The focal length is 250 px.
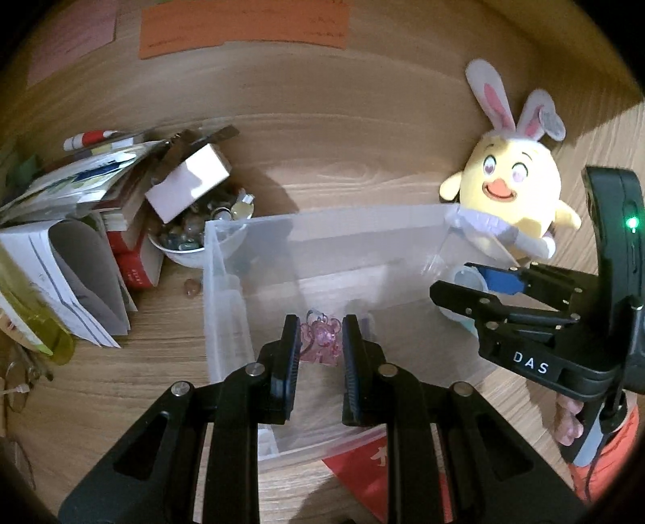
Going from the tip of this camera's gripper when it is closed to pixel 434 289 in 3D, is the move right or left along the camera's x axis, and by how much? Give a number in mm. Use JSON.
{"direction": "right", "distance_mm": 83}

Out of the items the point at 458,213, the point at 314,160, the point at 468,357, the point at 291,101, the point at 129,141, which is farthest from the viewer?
the point at 314,160

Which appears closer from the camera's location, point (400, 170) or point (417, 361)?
point (417, 361)

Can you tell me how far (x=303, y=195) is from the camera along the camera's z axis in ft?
0.982

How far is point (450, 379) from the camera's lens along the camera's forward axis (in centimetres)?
17.6

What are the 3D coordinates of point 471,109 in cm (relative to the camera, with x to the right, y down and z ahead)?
(21.2, -21.4, 25.7)

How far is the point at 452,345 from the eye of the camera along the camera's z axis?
0.200m

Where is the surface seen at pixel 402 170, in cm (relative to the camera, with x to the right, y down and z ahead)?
(11.0, -12.4, 31.1)

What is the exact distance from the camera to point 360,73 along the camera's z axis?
207mm

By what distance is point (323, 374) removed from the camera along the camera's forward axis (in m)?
0.176

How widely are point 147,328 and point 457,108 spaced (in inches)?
17.46

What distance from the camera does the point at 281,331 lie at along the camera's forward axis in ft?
0.652

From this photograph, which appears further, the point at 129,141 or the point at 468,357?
the point at 468,357

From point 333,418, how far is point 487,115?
1.333 ft

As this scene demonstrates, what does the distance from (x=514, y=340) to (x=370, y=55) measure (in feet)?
0.913

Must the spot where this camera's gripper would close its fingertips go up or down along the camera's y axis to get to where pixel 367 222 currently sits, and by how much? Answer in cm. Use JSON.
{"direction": "up", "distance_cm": 6.8}

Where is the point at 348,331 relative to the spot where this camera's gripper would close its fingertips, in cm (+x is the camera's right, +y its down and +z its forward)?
(1.1, -0.5, -2.9)

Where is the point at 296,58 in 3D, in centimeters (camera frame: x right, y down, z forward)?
(-2.5, -19.8, 18.2)

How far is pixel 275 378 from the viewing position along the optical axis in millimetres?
72

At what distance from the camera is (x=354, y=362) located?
0.081 m

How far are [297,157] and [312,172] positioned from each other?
0.028 meters

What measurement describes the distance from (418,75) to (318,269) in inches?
10.08

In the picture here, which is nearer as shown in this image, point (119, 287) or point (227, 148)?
point (119, 287)

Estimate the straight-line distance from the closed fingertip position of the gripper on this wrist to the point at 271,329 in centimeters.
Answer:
8.4

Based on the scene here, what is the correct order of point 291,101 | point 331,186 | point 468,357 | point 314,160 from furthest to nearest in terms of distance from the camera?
point 331,186 > point 314,160 > point 291,101 > point 468,357

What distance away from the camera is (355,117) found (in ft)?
0.801

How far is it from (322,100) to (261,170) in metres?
0.103
